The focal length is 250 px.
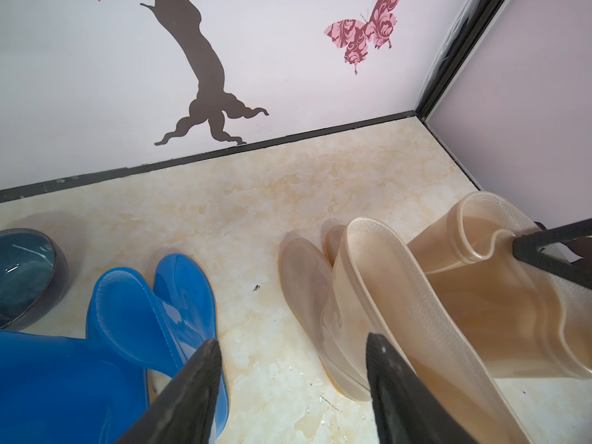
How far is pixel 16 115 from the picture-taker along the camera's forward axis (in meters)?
0.381

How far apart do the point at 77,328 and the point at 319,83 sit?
62.6 centimetres

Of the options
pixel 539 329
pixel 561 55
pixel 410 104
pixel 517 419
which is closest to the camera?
pixel 517 419

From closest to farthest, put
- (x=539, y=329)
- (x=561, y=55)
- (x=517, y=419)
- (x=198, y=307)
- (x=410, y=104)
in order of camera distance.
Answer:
(x=517, y=419) < (x=539, y=329) < (x=198, y=307) < (x=561, y=55) < (x=410, y=104)

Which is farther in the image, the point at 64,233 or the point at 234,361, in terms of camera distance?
the point at 64,233

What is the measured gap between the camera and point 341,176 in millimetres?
576

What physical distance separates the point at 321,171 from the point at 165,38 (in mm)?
370

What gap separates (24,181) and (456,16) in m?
0.994

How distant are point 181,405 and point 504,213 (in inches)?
10.99

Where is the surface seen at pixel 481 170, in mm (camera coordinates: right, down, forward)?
(498, -131, 675)

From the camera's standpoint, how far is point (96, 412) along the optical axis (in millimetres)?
246

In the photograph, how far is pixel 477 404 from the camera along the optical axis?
0.172 m

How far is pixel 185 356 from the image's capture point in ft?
0.489

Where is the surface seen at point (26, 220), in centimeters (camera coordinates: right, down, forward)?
(-47.7, -0.2, 42.6)

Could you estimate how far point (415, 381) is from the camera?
0.073 meters

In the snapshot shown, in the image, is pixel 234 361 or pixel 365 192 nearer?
pixel 234 361

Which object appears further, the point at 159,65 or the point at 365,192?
the point at 365,192

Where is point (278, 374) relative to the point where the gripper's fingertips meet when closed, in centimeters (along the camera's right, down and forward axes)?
(-2.5, 16.7, 28.4)

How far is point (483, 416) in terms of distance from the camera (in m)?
0.169

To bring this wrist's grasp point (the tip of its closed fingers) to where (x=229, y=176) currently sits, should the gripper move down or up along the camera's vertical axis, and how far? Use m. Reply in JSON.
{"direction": "up", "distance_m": 0.141}

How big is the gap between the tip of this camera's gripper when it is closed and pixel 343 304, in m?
0.133

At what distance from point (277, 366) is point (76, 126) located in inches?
20.41

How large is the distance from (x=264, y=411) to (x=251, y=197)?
341 mm

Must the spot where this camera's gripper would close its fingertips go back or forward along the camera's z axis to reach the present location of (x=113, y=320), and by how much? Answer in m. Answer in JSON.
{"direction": "forward", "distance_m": 0.048}

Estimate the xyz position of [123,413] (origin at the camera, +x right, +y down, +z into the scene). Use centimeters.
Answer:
(-18.6, 19.3, 27.1)

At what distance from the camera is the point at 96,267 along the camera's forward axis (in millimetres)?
409

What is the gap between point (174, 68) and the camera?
42.4cm
